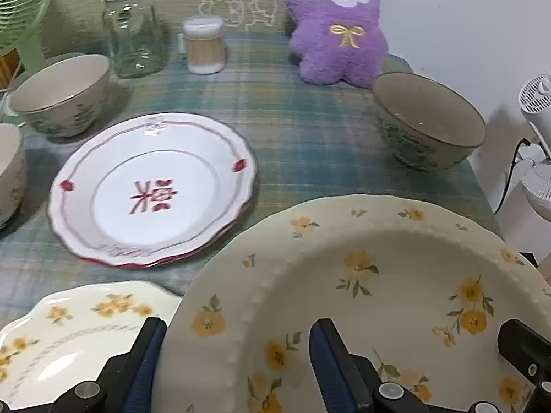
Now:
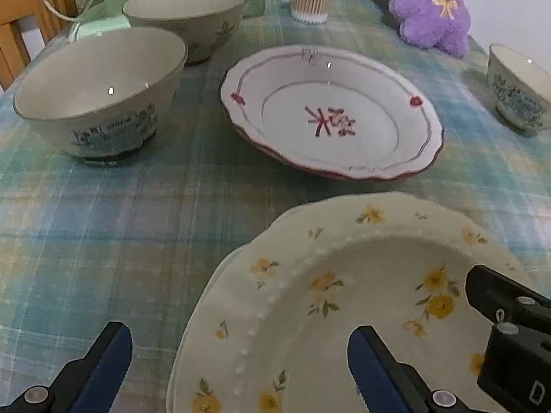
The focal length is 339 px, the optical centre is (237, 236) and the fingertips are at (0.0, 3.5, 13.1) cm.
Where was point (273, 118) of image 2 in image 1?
[102, 197]
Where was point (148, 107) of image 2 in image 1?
out of view
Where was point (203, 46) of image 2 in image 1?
[67, 126]
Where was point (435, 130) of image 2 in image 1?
[239, 199]
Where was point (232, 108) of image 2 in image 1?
[54, 198]
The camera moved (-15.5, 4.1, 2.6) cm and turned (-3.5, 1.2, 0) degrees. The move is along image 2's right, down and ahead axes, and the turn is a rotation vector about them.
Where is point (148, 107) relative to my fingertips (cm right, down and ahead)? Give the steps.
Match in image 1: out of view, so can't triangulate
Depth by eye ≈ 18.4 cm
Right of the camera ≈ -5.3 cm
Down from the camera ≈ -7.6 cm
From the fingertips = (right, down, depth) - fingertips = (-5.3, -7.6, 18.4) - (0.0, 3.5, 13.1) = (-5.3, -11.1, 5.3) cm
Between the fingers? no
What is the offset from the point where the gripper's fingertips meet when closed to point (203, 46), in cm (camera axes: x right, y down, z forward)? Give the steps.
Match in image 1: (67, 126)
Lens distortion: too large to triangulate
Depth by eye ≈ 27.7 cm
Right of the camera ≈ -3.2 cm
Down from the camera ≈ -17.5 cm
From the fingertips = (right, down, depth) - fingertips = (-3.2, -17.5, 27.7) - (0.0, 3.5, 13.1) = (-3.2, -21.0, 14.6) cm
Between the fingers? no
